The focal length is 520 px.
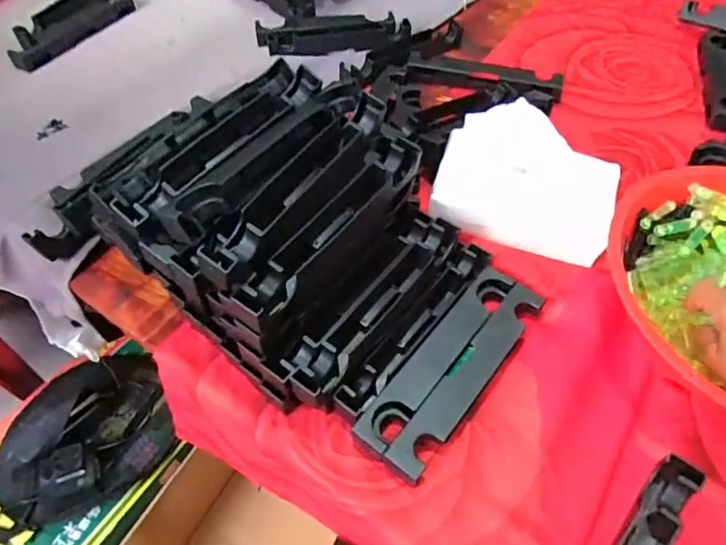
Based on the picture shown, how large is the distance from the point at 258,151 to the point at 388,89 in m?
0.30

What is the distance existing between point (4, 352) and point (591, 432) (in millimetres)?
936

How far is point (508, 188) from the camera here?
0.48m

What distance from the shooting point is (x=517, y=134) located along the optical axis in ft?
1.51

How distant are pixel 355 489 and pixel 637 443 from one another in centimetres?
21.9

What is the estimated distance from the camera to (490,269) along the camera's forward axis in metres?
0.46

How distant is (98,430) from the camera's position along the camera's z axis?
850mm

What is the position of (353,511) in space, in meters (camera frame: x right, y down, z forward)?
(-0.007, 0.173, 0.377)

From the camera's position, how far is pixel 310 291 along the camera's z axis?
1.312 ft

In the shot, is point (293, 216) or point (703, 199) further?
point (703, 199)

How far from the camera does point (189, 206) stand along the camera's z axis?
0.36 meters

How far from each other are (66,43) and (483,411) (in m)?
0.73

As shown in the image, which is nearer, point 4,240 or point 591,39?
point 4,240

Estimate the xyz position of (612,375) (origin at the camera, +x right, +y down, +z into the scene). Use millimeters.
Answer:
(202, 83, 422)

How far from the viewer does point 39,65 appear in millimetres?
704

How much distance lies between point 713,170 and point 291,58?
1.684ft

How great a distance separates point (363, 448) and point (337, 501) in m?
0.04

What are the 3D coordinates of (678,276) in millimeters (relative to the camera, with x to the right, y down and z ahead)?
(276, 4, 456)

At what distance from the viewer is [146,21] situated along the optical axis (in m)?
0.76

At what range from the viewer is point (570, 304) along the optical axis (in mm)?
463

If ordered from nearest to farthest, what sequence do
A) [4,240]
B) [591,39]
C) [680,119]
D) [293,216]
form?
[293,216] → [4,240] → [680,119] → [591,39]

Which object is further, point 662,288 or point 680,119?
point 680,119

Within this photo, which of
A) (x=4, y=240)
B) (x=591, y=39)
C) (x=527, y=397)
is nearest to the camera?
(x=527, y=397)
